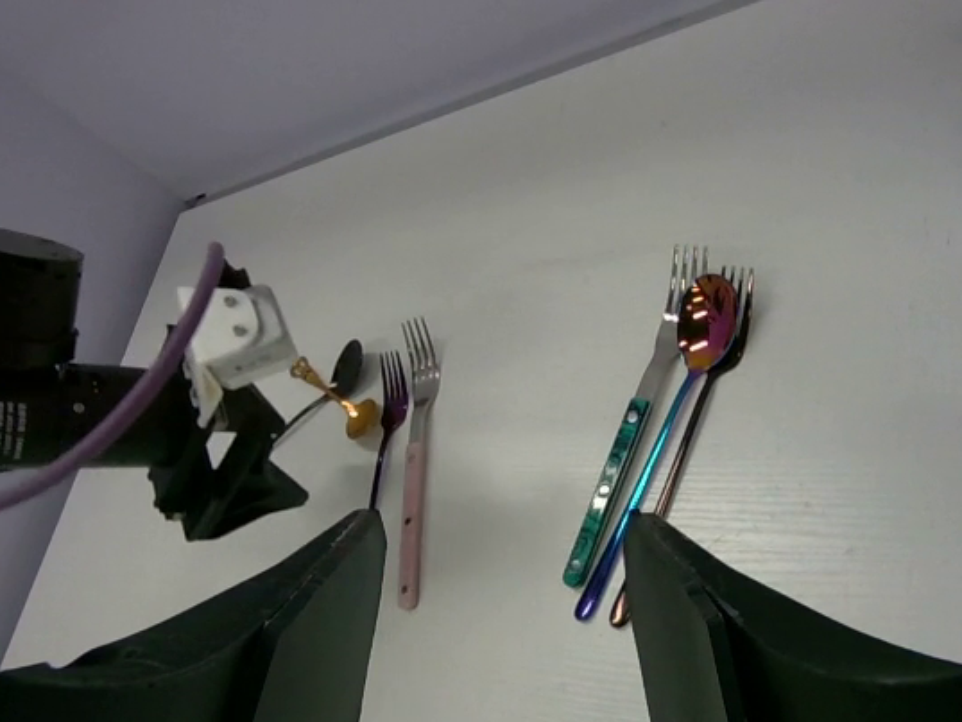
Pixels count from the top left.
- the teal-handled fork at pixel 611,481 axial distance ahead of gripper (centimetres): 16.0
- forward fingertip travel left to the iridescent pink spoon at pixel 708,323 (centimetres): 22.0
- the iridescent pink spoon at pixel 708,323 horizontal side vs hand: right
